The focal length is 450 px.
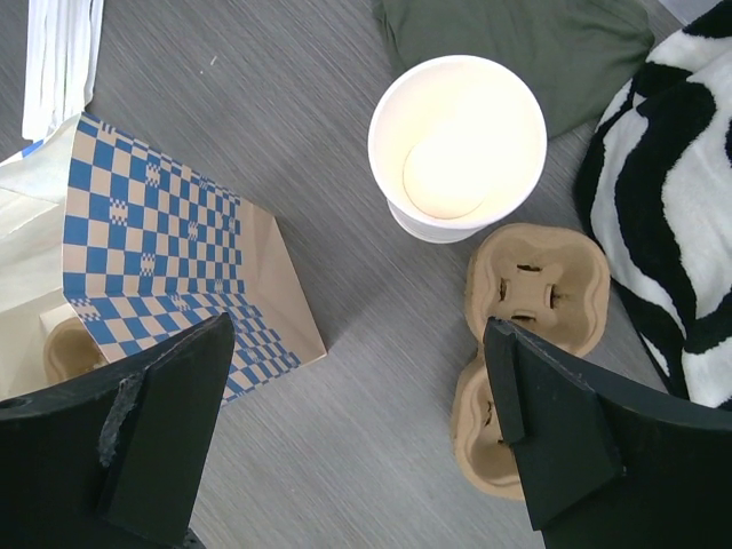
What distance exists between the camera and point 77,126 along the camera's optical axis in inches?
7.12

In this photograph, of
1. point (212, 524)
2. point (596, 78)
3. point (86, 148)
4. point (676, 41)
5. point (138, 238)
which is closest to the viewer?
point (86, 148)

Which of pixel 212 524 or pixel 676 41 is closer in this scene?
pixel 676 41

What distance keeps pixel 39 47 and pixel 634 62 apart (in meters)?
0.601

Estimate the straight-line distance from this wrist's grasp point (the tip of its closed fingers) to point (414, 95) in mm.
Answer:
136

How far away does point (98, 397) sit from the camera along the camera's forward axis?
0.255 feet

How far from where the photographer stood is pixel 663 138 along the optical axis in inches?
13.02

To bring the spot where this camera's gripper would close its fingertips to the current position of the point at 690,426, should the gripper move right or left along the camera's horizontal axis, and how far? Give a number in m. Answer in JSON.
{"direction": "right", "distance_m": 0.046}

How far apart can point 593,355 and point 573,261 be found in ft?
0.384

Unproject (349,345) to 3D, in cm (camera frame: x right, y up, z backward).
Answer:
(-1.8, -7.1, -44.6)

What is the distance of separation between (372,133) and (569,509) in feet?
0.613

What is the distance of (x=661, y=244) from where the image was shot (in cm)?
34.5

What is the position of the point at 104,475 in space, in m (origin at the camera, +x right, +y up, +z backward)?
(-0.047, -0.036, -0.079)

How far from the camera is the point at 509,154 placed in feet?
0.729

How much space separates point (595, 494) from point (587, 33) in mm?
453

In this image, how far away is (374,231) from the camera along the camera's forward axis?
448 millimetres

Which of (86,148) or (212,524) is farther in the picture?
(212,524)

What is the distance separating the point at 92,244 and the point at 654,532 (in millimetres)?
214

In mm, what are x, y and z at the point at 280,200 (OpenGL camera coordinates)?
(-89, 75, -456)

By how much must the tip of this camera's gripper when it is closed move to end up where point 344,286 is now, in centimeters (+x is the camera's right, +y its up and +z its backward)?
(-2.0, 0.6, -29.9)

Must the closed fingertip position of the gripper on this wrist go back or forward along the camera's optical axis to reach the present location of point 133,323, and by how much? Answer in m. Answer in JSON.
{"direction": "forward", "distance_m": 0.057}

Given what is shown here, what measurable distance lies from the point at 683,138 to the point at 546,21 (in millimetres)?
183

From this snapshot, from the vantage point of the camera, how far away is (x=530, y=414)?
0.372 ft

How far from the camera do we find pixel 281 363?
306 mm

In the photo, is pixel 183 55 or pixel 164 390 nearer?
pixel 164 390

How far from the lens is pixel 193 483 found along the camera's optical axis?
0.389 ft

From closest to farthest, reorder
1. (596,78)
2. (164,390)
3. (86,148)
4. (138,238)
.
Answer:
(164,390) → (86,148) → (138,238) → (596,78)
